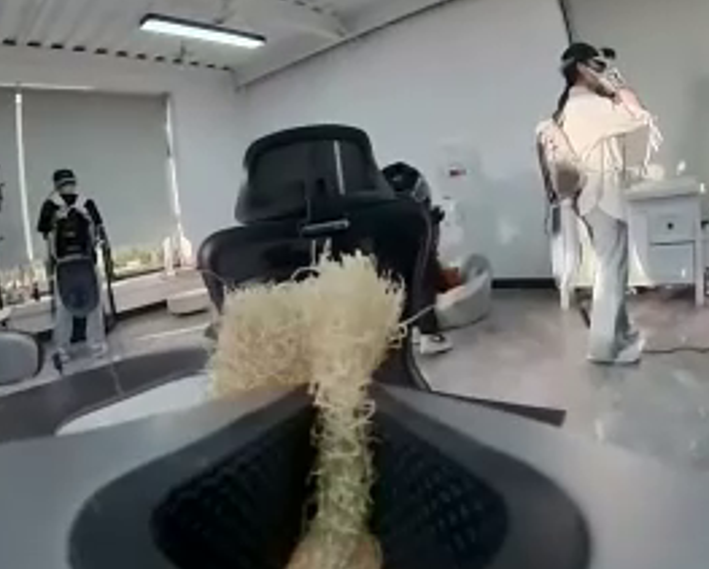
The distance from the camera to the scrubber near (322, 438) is 0.3 ft.
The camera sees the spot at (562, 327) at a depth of 8.2 ft.
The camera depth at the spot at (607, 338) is 6.3 ft.
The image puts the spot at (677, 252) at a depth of 7.5 ft.
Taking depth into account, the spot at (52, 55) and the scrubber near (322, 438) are 15.9 ft apart.
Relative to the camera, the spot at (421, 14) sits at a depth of 10.7 ft.
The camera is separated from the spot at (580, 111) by 5.7 ft.
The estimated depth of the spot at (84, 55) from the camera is 11.0 ft.
